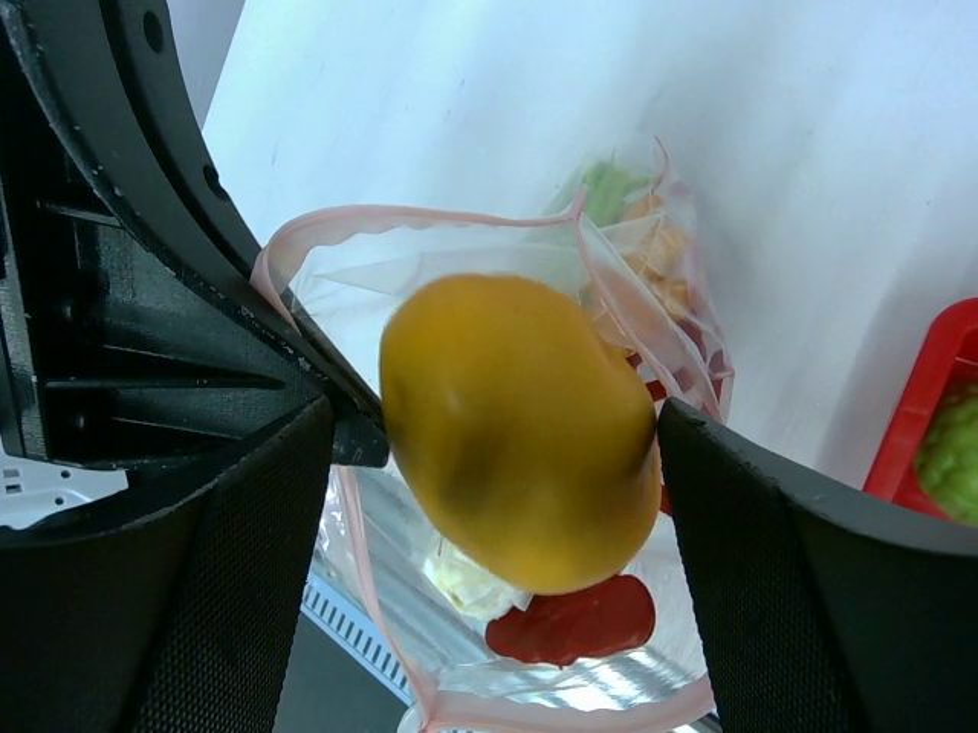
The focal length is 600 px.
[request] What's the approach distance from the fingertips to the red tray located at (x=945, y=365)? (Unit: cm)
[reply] 9.4
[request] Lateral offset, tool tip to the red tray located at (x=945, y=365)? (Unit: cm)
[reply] 21.0 to the right
